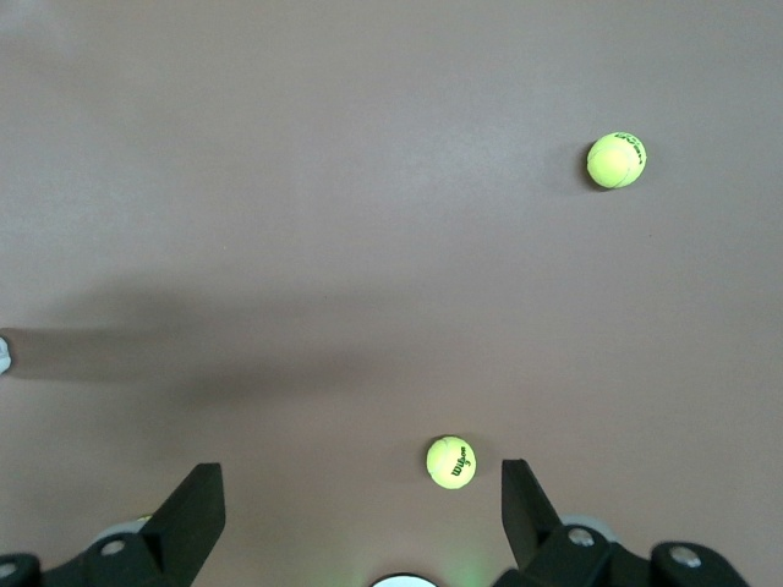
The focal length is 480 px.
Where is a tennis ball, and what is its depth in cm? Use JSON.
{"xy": [618, 155], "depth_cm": 56.7}
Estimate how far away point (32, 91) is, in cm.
62.3
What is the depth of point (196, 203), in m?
0.645
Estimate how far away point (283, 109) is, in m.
0.622
